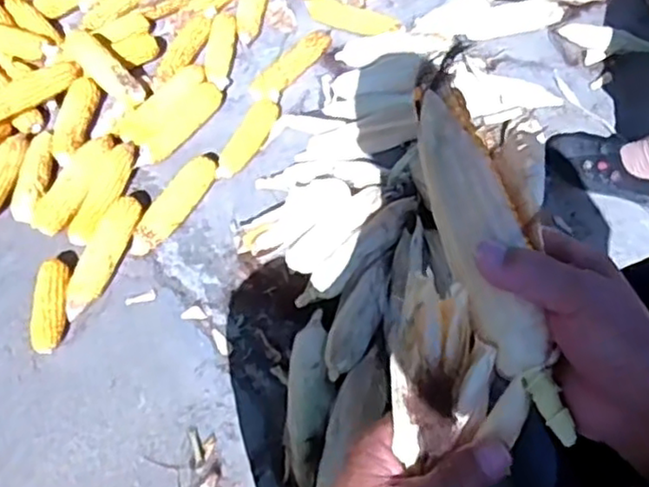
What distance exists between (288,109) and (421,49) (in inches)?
11.42

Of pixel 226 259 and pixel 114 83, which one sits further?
pixel 114 83

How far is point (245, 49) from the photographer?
1.34 m

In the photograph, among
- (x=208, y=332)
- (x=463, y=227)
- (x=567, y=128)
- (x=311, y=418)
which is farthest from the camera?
(x=567, y=128)

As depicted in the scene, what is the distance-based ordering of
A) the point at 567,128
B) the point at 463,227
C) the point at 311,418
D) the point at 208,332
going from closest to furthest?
1. the point at 463,227
2. the point at 311,418
3. the point at 208,332
4. the point at 567,128

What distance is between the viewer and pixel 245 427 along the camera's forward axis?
945mm

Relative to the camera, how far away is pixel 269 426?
94.1 centimetres

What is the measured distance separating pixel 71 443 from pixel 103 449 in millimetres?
45

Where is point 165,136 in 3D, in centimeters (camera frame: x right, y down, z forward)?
(-27.6, -19.0, 119.0)

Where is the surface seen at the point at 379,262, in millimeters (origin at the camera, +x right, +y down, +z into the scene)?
(86, 28, 1006)

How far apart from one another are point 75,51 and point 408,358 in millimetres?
1113

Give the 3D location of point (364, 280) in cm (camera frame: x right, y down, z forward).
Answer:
(6.3, 5.5, 99.6)

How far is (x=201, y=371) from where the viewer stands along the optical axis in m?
0.99

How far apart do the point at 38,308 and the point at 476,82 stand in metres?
0.81

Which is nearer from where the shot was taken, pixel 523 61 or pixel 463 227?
pixel 463 227

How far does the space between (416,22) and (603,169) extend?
0.49 meters

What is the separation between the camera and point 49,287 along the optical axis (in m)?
1.02

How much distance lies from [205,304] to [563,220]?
1.960 feet

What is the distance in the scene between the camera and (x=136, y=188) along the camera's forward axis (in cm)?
116.1

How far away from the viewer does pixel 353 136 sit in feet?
3.69

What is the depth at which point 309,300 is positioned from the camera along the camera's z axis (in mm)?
998

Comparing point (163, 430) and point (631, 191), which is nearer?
point (163, 430)

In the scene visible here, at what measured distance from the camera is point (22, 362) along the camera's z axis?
3.337 ft
